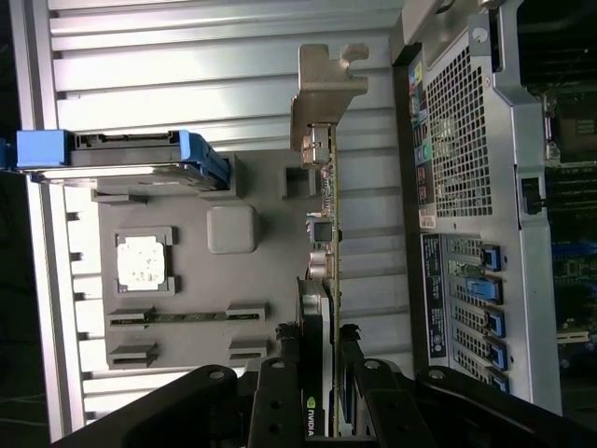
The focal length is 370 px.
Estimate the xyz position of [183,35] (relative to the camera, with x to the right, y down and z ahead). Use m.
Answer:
(-0.113, -0.191, 0.360)

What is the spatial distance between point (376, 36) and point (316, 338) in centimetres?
32.6

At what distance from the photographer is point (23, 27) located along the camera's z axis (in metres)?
0.360

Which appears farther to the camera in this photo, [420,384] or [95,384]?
[95,384]

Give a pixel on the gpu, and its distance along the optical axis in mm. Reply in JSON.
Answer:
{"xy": [327, 232], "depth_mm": 156}

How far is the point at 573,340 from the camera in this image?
338 millimetres

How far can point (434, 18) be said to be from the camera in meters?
0.267

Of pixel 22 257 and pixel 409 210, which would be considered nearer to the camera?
pixel 409 210

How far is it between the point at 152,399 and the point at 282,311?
274mm

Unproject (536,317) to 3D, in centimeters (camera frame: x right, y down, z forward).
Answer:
(13.0, 4.9, 19.8)

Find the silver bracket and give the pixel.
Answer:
(326, 88)

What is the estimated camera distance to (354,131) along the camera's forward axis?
36.2cm

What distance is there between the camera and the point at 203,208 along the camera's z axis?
0.356 metres

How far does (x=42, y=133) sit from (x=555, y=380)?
31.3 cm

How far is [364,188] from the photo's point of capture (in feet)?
1.190

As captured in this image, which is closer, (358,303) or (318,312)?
(318,312)

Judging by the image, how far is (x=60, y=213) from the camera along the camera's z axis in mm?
358

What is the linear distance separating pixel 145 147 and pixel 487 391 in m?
0.197

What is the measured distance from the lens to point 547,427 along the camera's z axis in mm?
78
